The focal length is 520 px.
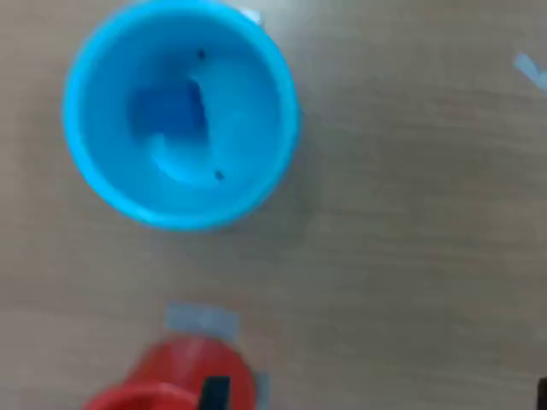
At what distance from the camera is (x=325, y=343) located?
31.2 cm

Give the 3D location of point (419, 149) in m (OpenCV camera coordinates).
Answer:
(0.080, -0.031, 0.285)

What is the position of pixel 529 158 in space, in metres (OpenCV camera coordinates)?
(0.137, -0.026, 0.281)

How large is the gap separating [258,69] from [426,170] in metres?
0.106

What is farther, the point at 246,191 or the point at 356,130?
the point at 356,130

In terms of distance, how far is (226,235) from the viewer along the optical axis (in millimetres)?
305

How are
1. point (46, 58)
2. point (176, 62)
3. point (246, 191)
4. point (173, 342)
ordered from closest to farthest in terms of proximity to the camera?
point (246, 191), point (176, 62), point (46, 58), point (173, 342)

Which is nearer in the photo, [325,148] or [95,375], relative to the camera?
[325,148]

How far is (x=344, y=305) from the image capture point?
307mm

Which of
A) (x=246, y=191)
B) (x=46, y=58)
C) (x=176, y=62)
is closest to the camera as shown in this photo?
(x=246, y=191)

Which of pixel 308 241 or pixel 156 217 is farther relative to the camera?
pixel 308 241

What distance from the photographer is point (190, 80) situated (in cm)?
28.1

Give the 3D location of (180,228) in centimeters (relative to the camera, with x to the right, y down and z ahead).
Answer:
(-4.0, 1.0, 22.7)

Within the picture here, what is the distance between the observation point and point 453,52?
0.274m

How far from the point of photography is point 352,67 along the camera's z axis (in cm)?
28.0

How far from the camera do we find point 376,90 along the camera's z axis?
0.923 ft

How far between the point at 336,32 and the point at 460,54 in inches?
2.57

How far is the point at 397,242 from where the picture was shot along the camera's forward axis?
29.6 centimetres

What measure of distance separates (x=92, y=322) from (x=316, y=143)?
0.175 metres

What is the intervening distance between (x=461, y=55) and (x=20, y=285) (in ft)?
0.939

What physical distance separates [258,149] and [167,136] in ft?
0.167

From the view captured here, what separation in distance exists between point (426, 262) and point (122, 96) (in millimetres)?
186

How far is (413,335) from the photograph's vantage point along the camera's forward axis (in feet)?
1.005
